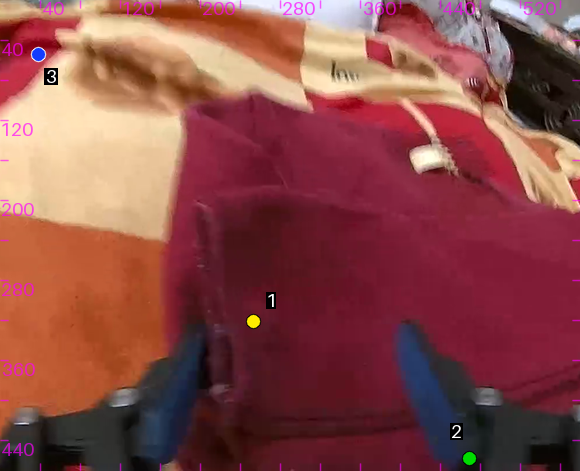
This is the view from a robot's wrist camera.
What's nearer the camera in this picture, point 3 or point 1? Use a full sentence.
Weighing point 3 against point 1 for camera distance, the nearer is point 1.
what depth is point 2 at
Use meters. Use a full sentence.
Point 2 appears at a camera distance of 0.059m.
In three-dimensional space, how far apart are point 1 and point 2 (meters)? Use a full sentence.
In the real scene, point 1 and point 2 are separated by 0.082m, point to point.
